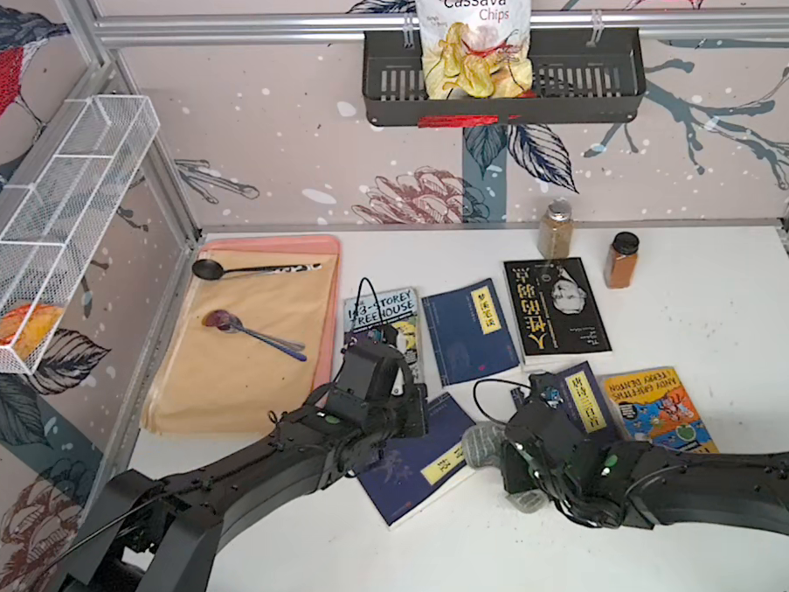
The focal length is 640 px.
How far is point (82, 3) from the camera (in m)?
0.902
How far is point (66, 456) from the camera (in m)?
0.903
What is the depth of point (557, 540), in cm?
85.5
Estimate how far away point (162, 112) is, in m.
1.077
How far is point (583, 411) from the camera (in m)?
0.952
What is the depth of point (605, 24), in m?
0.915
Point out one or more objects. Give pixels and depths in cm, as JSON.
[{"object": "black Chinese paperback book", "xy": [557, 311], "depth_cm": 108.5}, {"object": "glass jar orange spice", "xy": [621, 260], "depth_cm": 108.4}, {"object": "upper navy thread-bound book", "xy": [467, 326], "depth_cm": 107.3}, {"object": "orange packet in shelf", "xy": [25, 328], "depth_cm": 65.6}, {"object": "purple spoon", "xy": [221, 319], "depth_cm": 108.5}, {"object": "black spoon", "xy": [207, 268], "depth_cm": 115.6}]
